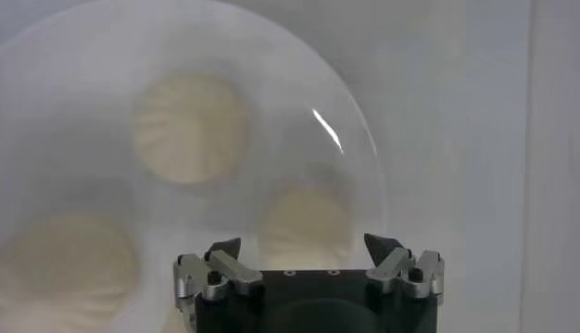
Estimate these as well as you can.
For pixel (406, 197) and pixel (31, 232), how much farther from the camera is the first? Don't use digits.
ninety-nine millimetres
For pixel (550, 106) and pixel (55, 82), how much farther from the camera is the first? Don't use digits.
one hundred forty-five millimetres
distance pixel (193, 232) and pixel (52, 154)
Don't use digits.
one hundred nine millimetres
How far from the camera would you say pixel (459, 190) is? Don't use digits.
three hundred twenty-three millimetres
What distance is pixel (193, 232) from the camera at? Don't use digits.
two hundred thirty-five millimetres
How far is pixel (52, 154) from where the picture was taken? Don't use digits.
two hundred six millimetres
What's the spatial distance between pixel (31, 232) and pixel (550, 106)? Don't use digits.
five hundred seven millimetres
